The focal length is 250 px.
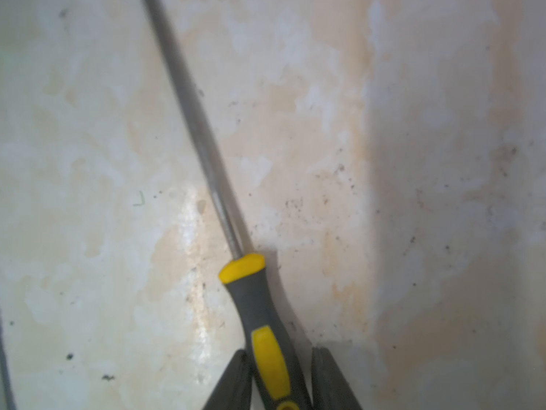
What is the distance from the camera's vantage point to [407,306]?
3.51 inches

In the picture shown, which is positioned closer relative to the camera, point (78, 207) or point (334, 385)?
point (334, 385)

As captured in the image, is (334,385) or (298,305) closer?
(334,385)

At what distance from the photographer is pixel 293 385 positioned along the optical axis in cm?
8.0

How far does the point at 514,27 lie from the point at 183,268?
14.3 centimetres

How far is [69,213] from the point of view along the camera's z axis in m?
0.10

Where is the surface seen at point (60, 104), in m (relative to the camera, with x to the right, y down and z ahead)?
(-0.081, -0.035, 0.098)

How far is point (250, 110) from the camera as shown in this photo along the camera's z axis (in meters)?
0.09

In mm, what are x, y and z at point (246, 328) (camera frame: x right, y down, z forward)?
(-9, 39, 83)

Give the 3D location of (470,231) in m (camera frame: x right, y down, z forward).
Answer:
(0.072, 0.009, 0.086)

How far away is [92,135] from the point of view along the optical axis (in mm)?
97

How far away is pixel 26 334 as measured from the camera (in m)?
0.10

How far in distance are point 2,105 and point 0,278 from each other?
0.210 ft

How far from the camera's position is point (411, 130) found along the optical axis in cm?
8.7

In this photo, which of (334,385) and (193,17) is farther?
(193,17)

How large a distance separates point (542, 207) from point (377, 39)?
0.08 m

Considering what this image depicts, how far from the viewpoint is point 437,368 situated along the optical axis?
8.9 centimetres

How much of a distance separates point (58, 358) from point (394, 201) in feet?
0.48

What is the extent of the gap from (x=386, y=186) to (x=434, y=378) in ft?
0.23

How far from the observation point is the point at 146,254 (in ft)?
0.32
